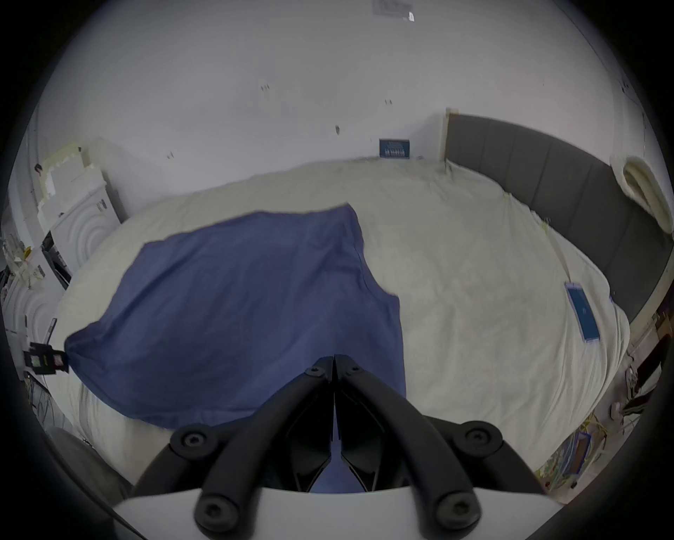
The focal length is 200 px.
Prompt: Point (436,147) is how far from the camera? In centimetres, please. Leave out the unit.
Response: 92.1

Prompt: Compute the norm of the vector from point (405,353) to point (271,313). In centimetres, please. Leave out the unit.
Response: 18.6

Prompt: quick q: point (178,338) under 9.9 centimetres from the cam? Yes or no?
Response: No

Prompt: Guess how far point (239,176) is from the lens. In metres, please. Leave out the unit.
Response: 0.928

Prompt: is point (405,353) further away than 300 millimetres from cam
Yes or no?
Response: No

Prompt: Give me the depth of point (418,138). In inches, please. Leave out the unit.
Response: 35.1

